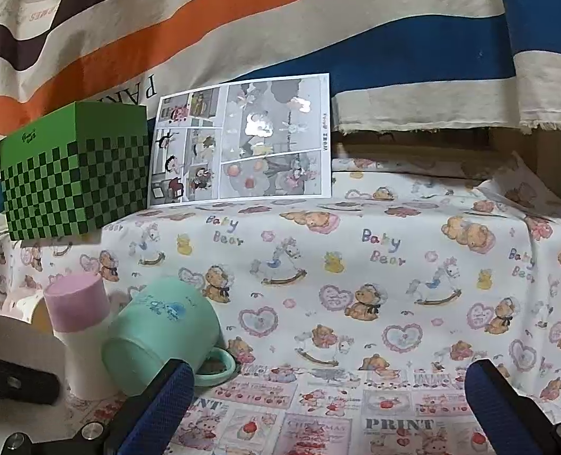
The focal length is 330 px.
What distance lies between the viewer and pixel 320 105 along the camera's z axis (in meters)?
0.36

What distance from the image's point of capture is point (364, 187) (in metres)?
0.35

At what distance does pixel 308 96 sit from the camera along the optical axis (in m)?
0.37

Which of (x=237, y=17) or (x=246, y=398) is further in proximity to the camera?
(x=237, y=17)

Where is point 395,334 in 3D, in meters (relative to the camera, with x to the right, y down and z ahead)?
(0.101, 0.095, 0.265)

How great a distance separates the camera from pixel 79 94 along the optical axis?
1.231 feet

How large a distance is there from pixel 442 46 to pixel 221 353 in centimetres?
35.3

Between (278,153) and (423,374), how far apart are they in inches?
10.97

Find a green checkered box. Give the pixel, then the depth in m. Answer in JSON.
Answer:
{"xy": [77, 170], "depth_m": 0.273}

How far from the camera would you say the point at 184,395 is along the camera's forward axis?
9.7 cm

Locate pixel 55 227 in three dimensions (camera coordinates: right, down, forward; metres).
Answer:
(-0.249, -0.008, 0.296)

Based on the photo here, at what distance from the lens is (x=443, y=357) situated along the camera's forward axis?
10.18 inches

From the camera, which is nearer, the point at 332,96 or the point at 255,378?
the point at 255,378

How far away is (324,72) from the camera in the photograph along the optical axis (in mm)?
364

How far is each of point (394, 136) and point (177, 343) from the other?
12.57 inches

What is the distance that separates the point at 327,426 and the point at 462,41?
345 mm

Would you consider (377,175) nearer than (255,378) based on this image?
No

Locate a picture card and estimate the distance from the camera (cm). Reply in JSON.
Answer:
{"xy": [246, 138], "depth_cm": 37.3}

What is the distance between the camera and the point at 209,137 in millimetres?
381
